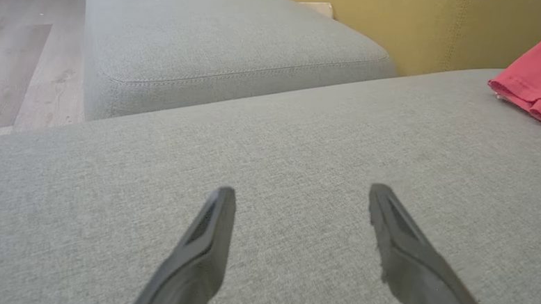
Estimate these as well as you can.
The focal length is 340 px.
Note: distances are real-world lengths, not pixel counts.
<question>What is the Euclidean distance between the spot at (522, 194) and the spot at (276, 48)?</question>
<answer>approx. 45.6 centimeters</answer>
<question>Need to know the nearer one: the spot at (326, 184) or the spot at (276, 48).</question>
<answer>the spot at (326, 184)</answer>
<question>I'm trying to figure out if the spot at (510, 270) or the spot at (516, 9) is closer to the camera. Which?</question>
<answer>the spot at (510, 270)</answer>
<question>Along the viewing direction, how far away is the spot at (288, 3)?</question>
<answer>approx. 90.0 centimeters</answer>
<question>Which is closest to the camera between the spot at (290, 225) and the spot at (522, 194)?</question>
<answer>the spot at (290, 225)</answer>
<question>How far apart are the spot at (326, 184) and the spot at (516, 9) in real space, point to point?</question>
<answer>approx. 64.0 centimeters</answer>
